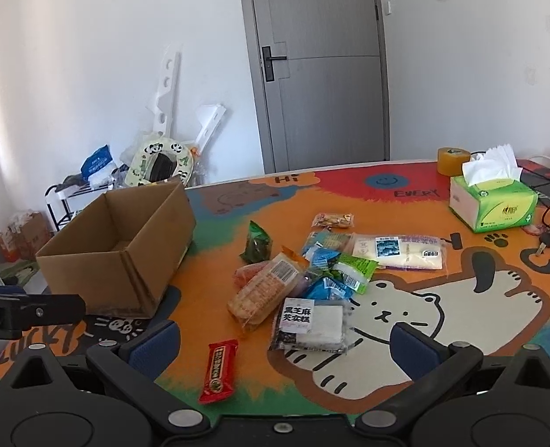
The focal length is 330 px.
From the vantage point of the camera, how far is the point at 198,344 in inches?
12.45

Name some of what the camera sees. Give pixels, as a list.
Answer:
- cardboard box (120, 250)

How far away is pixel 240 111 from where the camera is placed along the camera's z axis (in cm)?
193.2

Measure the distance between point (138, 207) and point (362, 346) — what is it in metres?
0.387

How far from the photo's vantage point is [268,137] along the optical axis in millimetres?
2014

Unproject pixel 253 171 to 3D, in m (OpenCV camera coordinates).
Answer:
(-0.141, -0.335, 2.119)

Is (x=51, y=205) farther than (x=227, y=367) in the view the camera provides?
Yes

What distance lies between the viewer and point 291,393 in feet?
0.813

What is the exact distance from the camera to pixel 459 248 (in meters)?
0.359

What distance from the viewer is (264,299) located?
318 mm

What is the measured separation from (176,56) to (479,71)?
1605mm

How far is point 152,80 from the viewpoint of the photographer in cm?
179.0

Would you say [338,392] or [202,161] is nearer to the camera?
[338,392]

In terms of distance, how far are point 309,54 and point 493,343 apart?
6.305 ft

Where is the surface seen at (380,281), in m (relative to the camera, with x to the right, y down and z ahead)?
(0.115, 0.062, 0.342)

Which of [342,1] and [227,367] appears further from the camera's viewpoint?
[342,1]

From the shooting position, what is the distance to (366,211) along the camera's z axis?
47.8 cm

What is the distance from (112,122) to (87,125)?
19.7 cm
